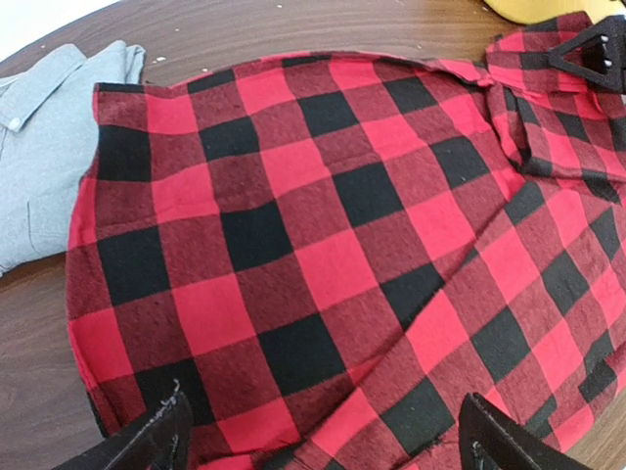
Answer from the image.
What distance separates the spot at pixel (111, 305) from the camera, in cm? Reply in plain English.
Looking through the camera, the spot at pixel (111, 305) is about 16.0cm away.
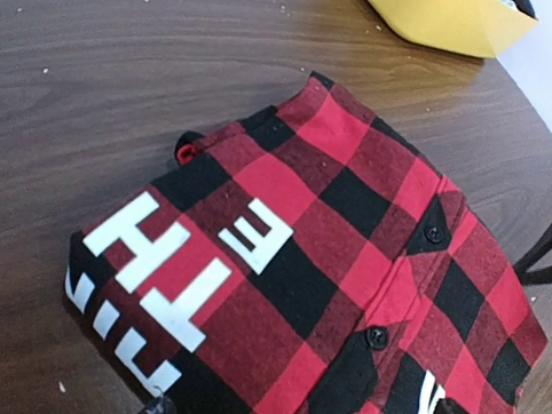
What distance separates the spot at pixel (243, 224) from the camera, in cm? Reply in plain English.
Looking through the camera, the spot at pixel (243, 224) is about 17.8cm away.
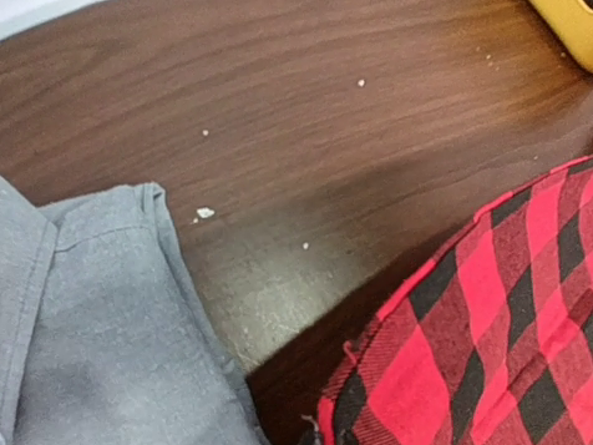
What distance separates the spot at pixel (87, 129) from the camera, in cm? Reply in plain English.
Looking through the camera, the spot at pixel (87, 129) is about 21.2cm away.
